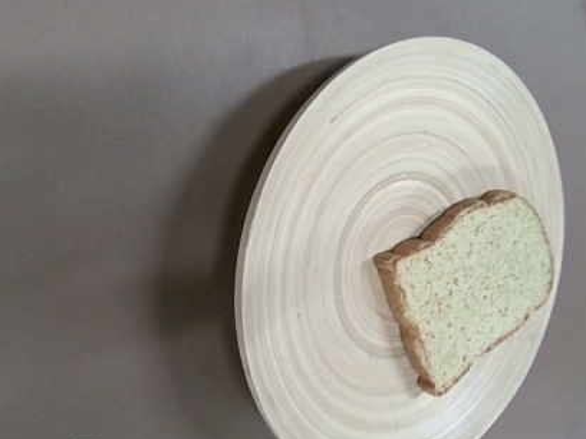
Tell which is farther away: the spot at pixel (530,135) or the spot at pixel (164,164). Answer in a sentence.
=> Of the pair the spot at pixel (530,135) and the spot at pixel (164,164), the one farther out is the spot at pixel (530,135).
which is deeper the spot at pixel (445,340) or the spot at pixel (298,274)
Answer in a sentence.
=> Of the spot at pixel (445,340) and the spot at pixel (298,274), the more distant from the viewpoint is the spot at pixel (445,340).
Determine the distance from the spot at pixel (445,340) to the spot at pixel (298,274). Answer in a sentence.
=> Measured in 3D, the distance from the spot at pixel (445,340) to the spot at pixel (298,274) is 5.6 inches.
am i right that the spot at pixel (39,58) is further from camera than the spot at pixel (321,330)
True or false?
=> false
